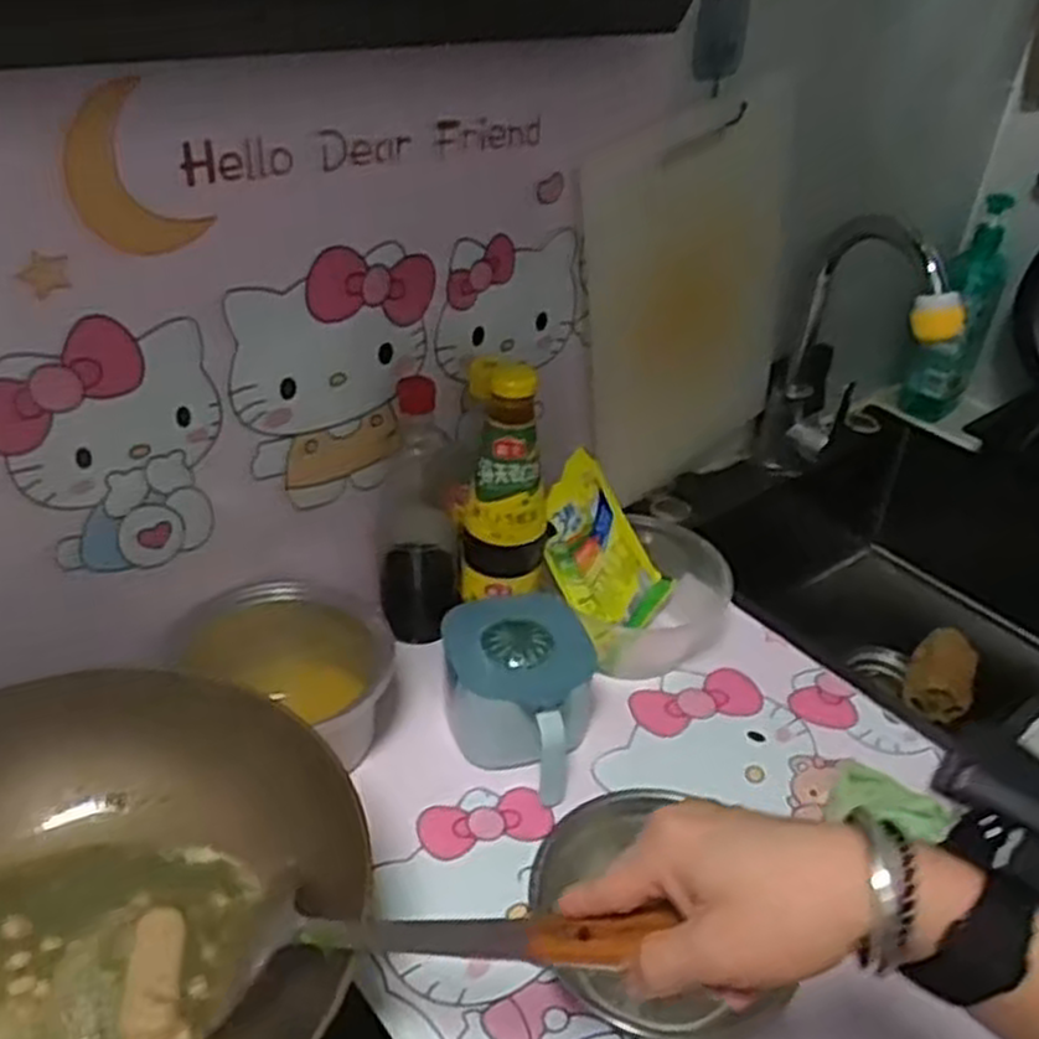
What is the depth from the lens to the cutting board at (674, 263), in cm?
94.0
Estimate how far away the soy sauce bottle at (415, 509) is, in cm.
81.5
